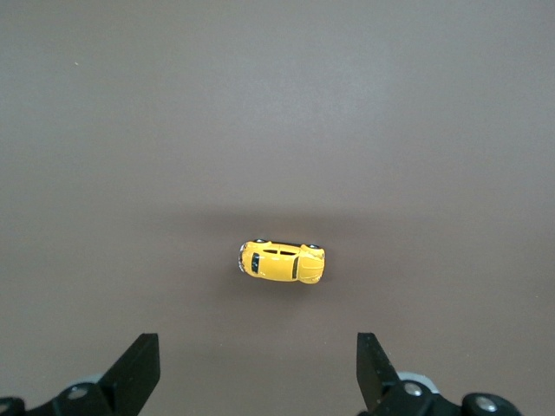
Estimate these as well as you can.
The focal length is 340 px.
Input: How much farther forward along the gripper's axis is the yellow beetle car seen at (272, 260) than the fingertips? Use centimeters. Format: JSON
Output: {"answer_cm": 25}
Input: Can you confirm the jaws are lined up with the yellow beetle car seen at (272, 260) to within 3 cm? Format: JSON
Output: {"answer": true}
